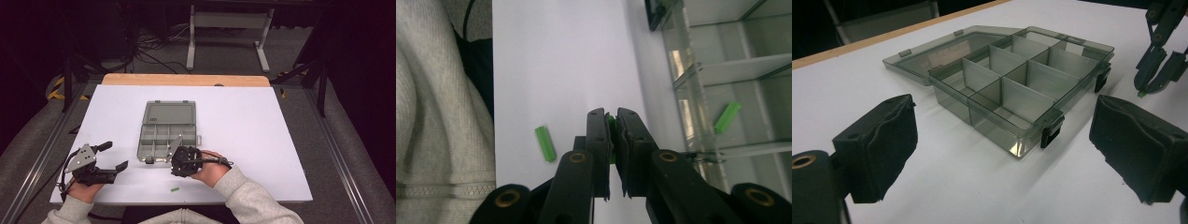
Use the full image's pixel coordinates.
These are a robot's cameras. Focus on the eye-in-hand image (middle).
**Question:** What's the distance from my viewpoint to pixel (501, 85)?
A: 6.0 inches
B: 2.9 inches
**Answer:** A

**Question:** What's the distance from my viewpoint to pixel (765, 209)?
A: 1.9 inches
B: 0.9 inches
**Answer:** A

**Question:** What's the distance from my viewpoint to pixel (482, 57)?
A: 9.6 inches
B: 15.8 inches
C: 26.1 inches
**Answer:** A

**Question:** What's the distance from my viewpoint to pixel (789, 82)?
A: 4.9 inches
B: 2.8 inches
**Answer:** A

**Question:** What's the distance from my viewpoint to pixel (648, 38)?
A: 10.1 inches
B: 6.2 inches
**Answer:** B

**Question:** What's the distance from my viewpoint to pixel (666, 102)?
A: 3.0 inches
B: 5.8 inches
C: 11.2 inches
**Answer:** B

